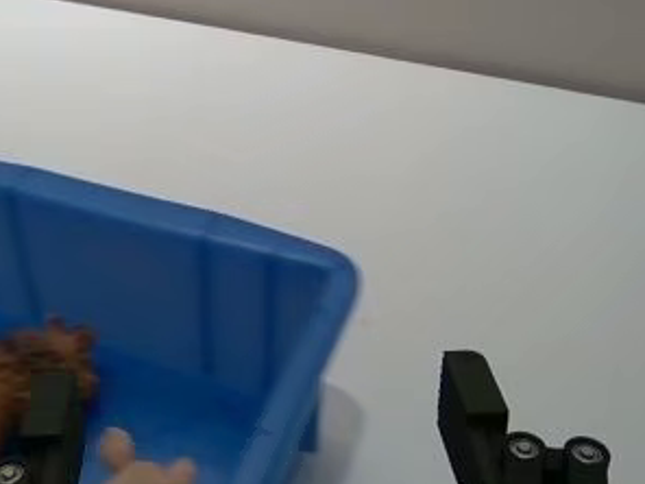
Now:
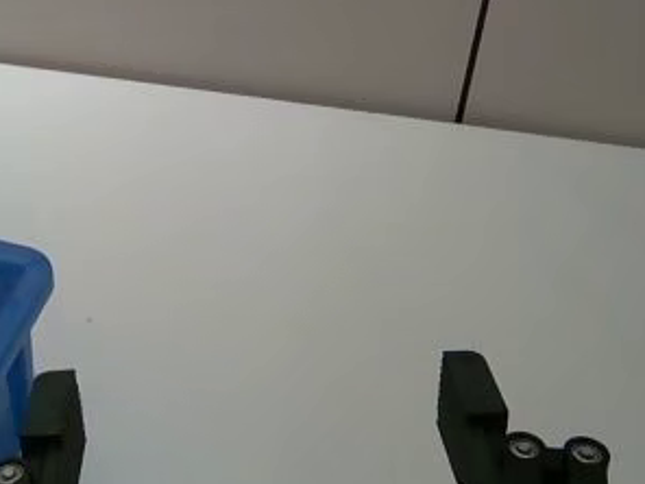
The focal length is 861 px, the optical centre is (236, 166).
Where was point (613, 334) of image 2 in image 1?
out of view
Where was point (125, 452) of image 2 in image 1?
[414, 478]
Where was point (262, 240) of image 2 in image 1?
[550, 249]
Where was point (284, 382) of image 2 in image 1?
[589, 418]
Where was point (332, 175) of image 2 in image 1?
[625, 179]
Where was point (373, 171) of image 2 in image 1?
out of view
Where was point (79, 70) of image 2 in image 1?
[334, 47]
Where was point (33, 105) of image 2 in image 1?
[290, 82]
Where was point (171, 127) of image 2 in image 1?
[438, 114]
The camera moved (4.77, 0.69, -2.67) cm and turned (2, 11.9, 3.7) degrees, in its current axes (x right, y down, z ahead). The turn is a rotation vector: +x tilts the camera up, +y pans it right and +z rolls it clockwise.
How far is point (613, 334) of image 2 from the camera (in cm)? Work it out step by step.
In image 1: out of view, so can't triangulate
Depth by eye ≈ 38.5 cm
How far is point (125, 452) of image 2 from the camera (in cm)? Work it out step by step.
In image 1: (414, 478)
Lens distortion: small
With the camera's turn undone = (414, 478) rotated by (-2, -11.9, -3.7) degrees = (254, 498)
Parallax in x = 254 - 125 = 129 px
Pixels from centre = 254 - 236 = 18 px
Depth = (focal length * move right - pixels from centre * move ahead) / parallax = (861 * 4.77 - 18 * (-2.67)) / 129 = (4106.97 - (-48.06)) / 129 = 4155.03 / 129 = 32.2 cm
